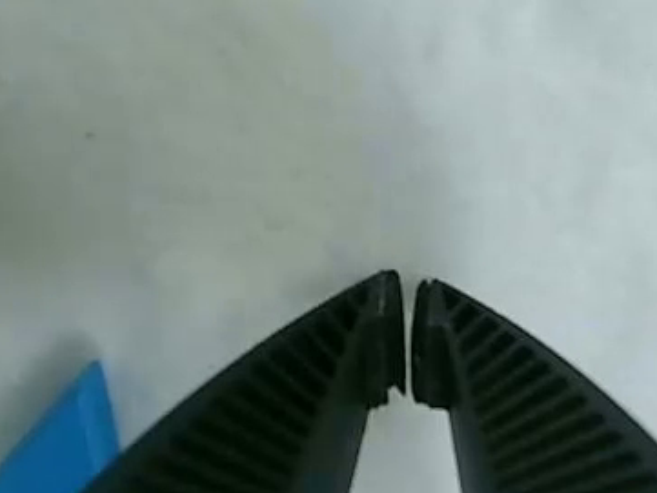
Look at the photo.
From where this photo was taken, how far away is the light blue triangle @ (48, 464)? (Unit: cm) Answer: 14 centimeters
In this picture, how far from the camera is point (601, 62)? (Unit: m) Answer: 0.10 meters
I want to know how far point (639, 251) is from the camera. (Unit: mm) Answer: 113 millimeters
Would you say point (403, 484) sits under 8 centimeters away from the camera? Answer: no
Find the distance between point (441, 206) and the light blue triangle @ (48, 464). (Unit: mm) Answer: 72 millimeters
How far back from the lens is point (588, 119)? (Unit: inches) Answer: 4 inches
